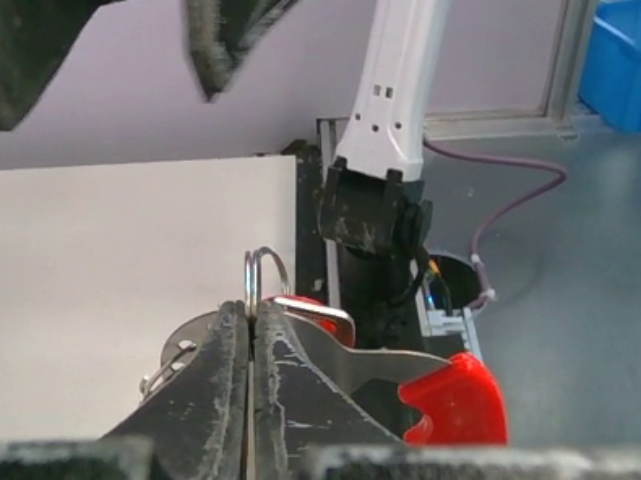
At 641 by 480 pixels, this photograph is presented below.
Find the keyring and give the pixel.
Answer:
(266, 276)

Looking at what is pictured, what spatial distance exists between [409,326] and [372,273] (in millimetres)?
62

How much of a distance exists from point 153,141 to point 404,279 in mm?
437

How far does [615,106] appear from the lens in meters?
0.856

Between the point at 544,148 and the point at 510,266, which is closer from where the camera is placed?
the point at 510,266

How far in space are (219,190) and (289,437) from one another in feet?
2.470

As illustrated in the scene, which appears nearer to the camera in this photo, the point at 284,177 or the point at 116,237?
the point at 116,237

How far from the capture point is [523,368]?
60.9 cm

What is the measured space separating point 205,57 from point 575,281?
611mm

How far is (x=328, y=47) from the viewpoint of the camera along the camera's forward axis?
2.754 feet

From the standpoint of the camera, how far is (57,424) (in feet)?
1.899

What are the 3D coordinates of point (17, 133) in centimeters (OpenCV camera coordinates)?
(-40.7, -14.2, 89.9)

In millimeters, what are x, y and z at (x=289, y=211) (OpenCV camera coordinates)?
(-36, -32, 787)

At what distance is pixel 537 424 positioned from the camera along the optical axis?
567 mm

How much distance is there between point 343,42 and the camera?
0.835m

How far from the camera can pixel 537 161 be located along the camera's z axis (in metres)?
0.831

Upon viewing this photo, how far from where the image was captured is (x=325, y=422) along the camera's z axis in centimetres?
8.5
